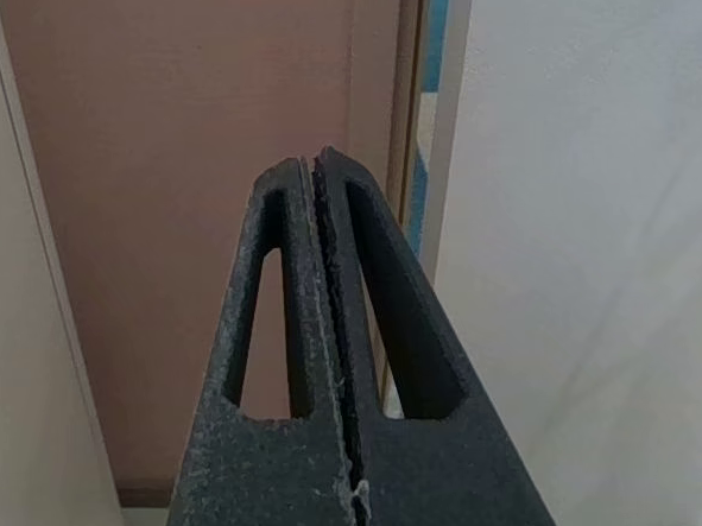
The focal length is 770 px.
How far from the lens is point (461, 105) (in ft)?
1.633

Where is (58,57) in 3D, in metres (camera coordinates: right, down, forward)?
(-0.229, -0.161, 0.576)

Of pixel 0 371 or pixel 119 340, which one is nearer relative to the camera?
pixel 0 371

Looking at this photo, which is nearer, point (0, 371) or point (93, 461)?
point (0, 371)

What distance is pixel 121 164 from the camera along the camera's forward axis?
2.117 feet

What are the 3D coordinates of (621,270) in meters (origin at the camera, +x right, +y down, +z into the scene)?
(0.197, 0.004, 0.607)

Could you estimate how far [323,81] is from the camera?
631 millimetres

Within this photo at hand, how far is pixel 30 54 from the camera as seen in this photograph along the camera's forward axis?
571mm

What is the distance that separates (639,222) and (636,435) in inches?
9.91

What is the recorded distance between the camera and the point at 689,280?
625 millimetres

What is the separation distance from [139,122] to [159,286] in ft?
0.601

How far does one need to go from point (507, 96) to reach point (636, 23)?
0.082 m

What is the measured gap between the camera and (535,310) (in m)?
0.621

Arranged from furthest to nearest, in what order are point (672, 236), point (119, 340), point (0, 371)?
1. point (119, 340)
2. point (672, 236)
3. point (0, 371)

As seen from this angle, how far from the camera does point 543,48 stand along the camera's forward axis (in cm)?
47.9

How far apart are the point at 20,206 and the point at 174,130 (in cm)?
16.7

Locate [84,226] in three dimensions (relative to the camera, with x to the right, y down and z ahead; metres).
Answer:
(-0.242, -0.033, 0.682)

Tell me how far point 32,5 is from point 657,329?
0.547 metres

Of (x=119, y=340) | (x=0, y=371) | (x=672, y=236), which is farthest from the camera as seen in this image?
(x=119, y=340)

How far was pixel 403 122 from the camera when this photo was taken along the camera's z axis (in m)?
0.636

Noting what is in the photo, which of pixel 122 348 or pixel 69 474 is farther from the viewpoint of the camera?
pixel 122 348

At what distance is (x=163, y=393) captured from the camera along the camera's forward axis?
2.767 ft

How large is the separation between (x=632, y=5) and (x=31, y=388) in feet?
1.475
